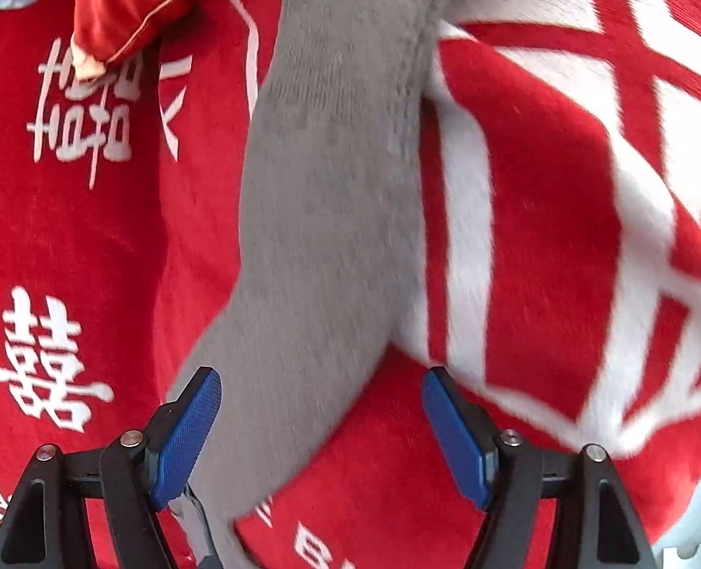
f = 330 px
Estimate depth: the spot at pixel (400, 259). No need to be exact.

Roughly 106 mm

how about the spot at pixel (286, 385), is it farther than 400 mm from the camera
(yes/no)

No

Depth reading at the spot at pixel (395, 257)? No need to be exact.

Roughly 108 mm

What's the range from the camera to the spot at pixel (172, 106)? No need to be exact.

Roughly 214 mm

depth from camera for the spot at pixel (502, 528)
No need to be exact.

Roughly 44 mm

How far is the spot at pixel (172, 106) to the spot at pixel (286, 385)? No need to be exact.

Roughly 240 mm

